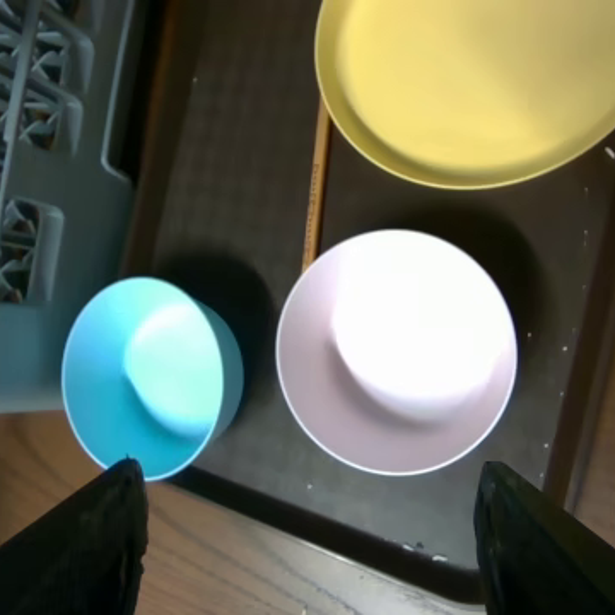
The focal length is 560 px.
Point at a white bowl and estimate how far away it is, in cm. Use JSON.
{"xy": [395, 344], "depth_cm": 30.9}
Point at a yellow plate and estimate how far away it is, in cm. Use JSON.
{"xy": [477, 87], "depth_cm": 30.6}
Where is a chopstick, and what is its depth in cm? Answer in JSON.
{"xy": [315, 214], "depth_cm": 34.1}
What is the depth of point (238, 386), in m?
0.34
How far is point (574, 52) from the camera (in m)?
0.29
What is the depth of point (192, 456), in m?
0.31
